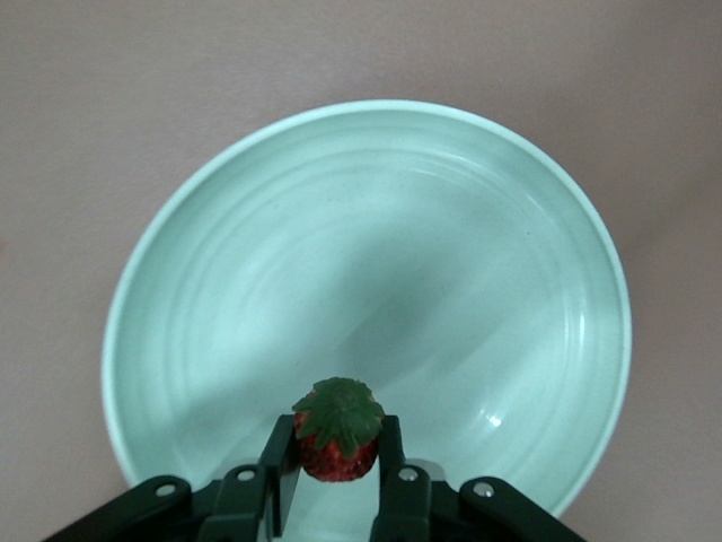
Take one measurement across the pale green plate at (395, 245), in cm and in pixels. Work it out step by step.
Physical span ≈ 18.8 cm
Edges: (120, 281), (630, 318)
Apparent span = √((630 - 120)² + (318 - 281)²) = 511 px
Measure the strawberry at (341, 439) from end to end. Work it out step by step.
Physical span ≈ 3.4 cm
Edges: (334, 377), (346, 480)
Apparent span = √((346 - 334)² + (480 - 377)²) = 104 px
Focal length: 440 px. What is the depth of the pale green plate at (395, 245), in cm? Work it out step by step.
Distance from the camera = focal length · physical span / apparent span = 440 · 18.8 / 511 = 16.2 cm
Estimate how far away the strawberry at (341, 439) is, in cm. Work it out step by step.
Distance from the camera = focal length · physical span / apparent span = 440 · 3.4 / 104 = 14.4 cm
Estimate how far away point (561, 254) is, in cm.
17.4
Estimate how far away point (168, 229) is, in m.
0.145
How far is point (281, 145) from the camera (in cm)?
14.8
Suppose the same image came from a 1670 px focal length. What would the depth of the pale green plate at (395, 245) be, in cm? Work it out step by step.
Distance from the camera = focal length · physical span / apparent span = 1670 · 18.8 / 511 = 61.4 cm
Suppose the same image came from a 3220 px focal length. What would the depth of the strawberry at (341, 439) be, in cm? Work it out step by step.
Distance from the camera = focal length · physical span / apparent span = 3220 · 3.4 / 104 = 105.3 cm
